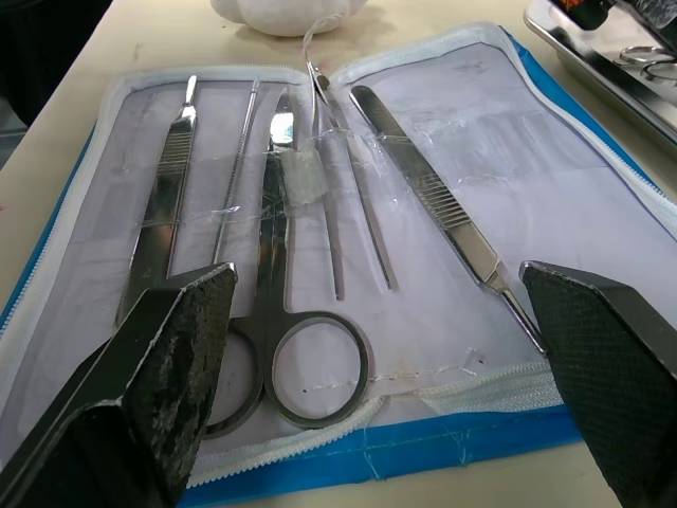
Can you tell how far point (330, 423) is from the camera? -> About 0.079 m
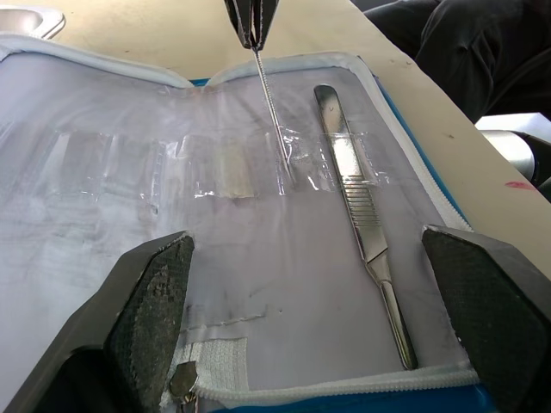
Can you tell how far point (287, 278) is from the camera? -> About 0.097 m
